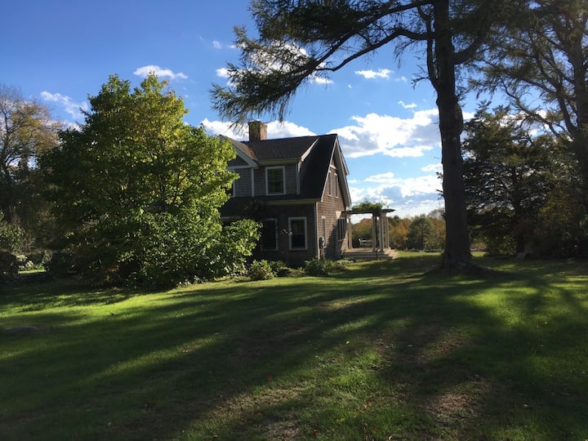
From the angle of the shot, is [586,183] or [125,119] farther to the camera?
[586,183]

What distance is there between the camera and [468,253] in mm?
12320

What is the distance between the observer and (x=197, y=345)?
5832 mm

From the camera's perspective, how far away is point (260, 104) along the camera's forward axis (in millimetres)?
11242

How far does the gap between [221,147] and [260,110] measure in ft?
13.2

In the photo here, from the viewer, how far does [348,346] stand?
540 centimetres

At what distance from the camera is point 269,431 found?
3494 mm

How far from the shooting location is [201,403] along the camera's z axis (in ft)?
13.3

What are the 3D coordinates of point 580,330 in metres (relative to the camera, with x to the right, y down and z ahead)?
(3.75, 1.44, 5.91)

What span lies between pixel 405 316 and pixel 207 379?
10.6ft

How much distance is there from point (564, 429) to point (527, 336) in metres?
2.35

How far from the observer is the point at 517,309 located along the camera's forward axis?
23.1 ft

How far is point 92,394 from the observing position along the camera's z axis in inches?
173

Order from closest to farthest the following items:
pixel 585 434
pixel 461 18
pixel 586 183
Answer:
pixel 585 434
pixel 461 18
pixel 586 183

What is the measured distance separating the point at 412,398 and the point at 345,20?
8399 mm

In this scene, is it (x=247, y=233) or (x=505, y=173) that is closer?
(x=247, y=233)

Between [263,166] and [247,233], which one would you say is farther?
[263,166]

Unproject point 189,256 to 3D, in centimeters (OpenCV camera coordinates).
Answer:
(-312, 107, 1354)

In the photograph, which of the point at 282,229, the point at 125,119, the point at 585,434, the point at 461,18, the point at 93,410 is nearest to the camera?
the point at 585,434

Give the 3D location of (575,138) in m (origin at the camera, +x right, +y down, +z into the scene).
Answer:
(10.23, -2.99, 16.42)

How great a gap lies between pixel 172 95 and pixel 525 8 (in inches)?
413

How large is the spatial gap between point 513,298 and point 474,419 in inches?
194

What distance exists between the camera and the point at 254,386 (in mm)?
4355
